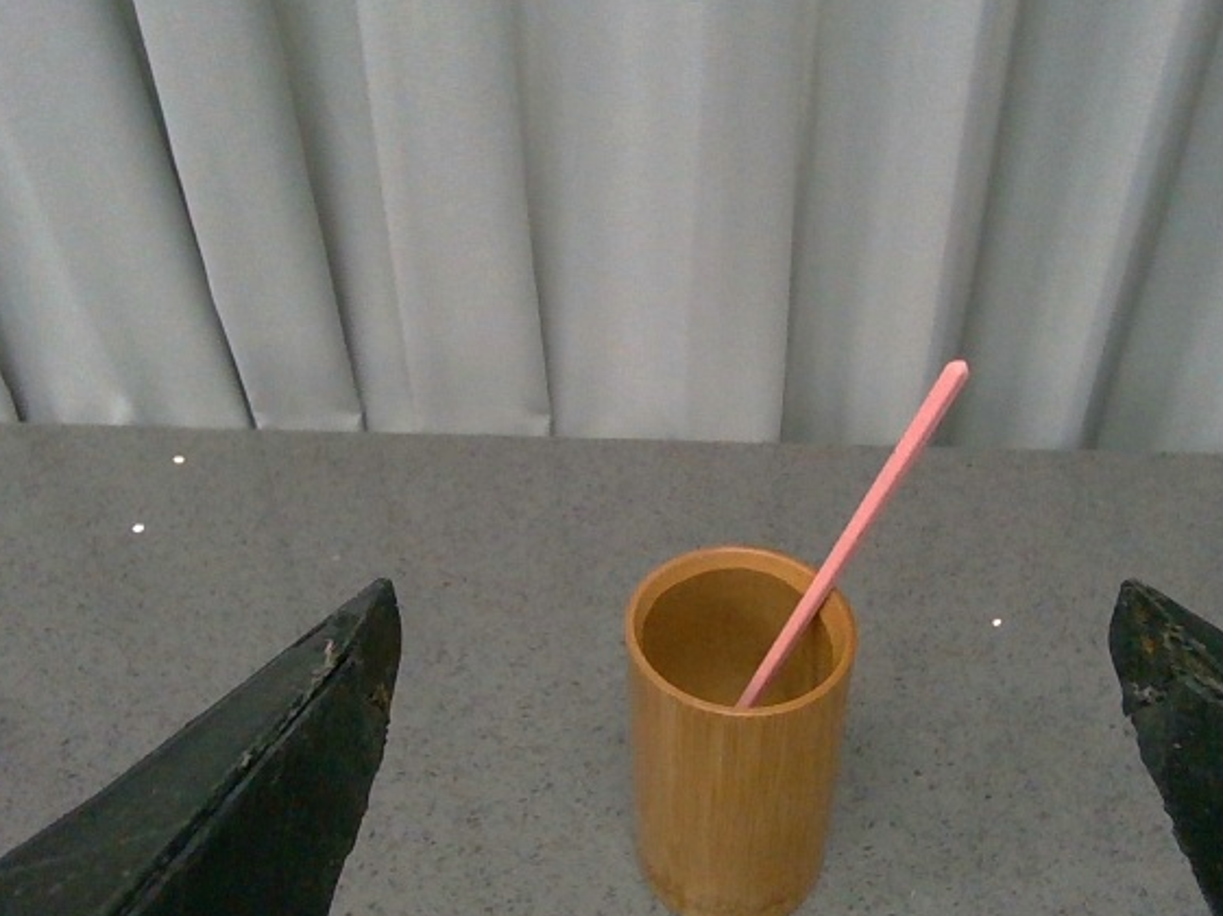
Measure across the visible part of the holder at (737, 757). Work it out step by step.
Physical span ≈ 7.4 cm
Edge pixels: (633, 733), (842, 733)
Span in the image = 842 − 633 = 209 px
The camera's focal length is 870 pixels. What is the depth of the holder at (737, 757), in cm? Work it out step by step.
Depth = focal length × physical span / span in the image = 870 × 7.4 / 209 = 30.8 cm
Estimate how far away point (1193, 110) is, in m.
0.57
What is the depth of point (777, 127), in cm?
53.2
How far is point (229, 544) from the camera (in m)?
0.54
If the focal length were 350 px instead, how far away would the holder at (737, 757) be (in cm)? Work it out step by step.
Depth = focal length × physical span / span in the image = 350 × 7.4 / 209 = 12.4 cm
